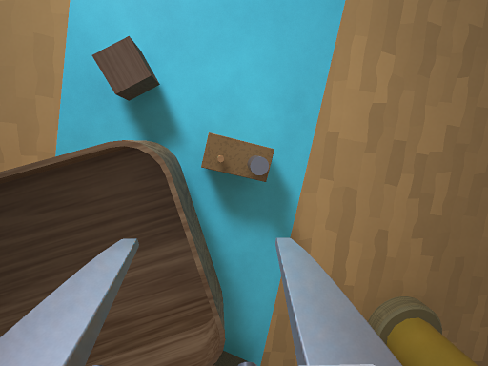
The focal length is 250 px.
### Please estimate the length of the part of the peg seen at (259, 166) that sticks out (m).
about 0.019 metres

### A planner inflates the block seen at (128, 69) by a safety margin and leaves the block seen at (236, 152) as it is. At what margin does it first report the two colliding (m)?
about 0.065 metres

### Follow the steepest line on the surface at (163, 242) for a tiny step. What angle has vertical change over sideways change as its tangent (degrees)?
about 0°

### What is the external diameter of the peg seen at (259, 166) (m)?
about 0.016 metres

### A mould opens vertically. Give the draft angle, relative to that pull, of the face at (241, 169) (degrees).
about 90°

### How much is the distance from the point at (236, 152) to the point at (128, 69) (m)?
about 0.112 metres

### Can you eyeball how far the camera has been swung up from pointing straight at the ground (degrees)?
about 11°

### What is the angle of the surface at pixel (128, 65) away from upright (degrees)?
about 90°

